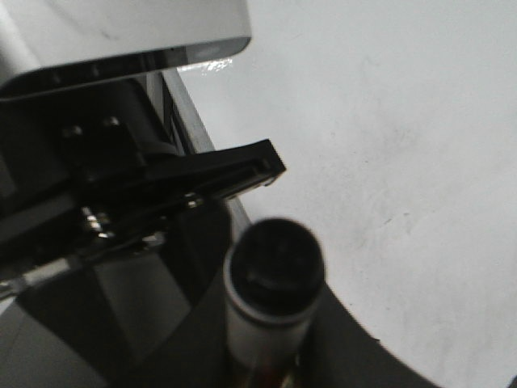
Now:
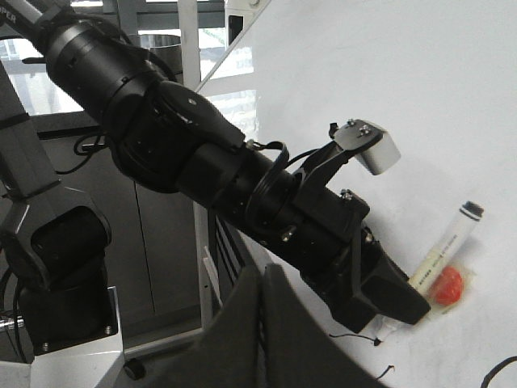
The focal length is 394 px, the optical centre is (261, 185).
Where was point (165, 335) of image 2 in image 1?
hidden
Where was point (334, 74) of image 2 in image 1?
out of view
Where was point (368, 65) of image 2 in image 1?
out of view
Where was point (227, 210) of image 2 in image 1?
moved
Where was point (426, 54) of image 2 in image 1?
out of view
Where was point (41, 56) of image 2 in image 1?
out of view
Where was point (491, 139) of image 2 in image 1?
out of view
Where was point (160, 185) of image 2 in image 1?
moved
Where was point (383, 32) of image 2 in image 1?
out of view
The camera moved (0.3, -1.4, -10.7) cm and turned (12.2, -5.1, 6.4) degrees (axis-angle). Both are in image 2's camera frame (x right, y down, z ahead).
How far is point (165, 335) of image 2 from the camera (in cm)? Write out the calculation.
In image 1: hidden, so can't triangulate
Depth ≈ 129.6 cm
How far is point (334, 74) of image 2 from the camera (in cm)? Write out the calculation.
In image 1: out of view, so can't triangulate
Depth ≈ 51.5 cm
